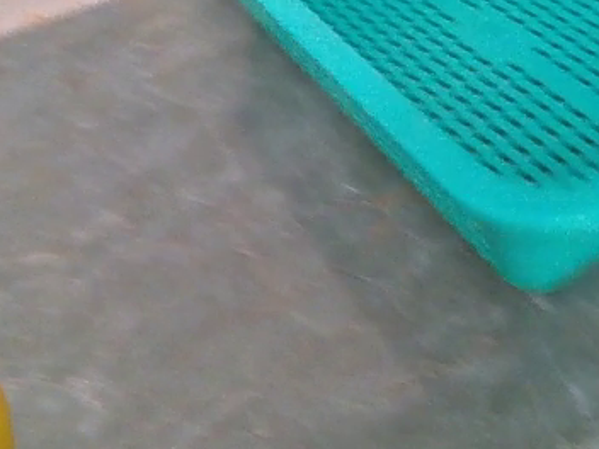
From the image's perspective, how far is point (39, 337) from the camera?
30.6 cm

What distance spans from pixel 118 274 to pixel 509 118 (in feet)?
0.658

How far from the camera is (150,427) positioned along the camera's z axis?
0.269 meters

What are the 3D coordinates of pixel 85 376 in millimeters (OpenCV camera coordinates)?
(-88, 63, 288)

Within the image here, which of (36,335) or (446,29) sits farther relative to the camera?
(446,29)

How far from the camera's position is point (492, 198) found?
16.7 centimetres

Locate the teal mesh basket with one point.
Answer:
(555, 227)

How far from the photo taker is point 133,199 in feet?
1.131

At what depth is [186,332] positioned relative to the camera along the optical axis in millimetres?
290

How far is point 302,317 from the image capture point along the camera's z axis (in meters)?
0.282

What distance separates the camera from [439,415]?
0.803 feet

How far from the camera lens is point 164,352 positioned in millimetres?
287

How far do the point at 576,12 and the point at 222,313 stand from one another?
24.9cm

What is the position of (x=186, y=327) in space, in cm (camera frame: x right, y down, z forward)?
(-4.8, 4.3, 29.2)

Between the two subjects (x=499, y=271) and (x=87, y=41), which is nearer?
(x=499, y=271)

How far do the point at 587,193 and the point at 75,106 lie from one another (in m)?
0.324

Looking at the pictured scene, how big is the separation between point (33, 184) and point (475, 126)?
0.778 feet

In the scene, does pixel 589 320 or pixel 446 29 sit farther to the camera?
pixel 446 29
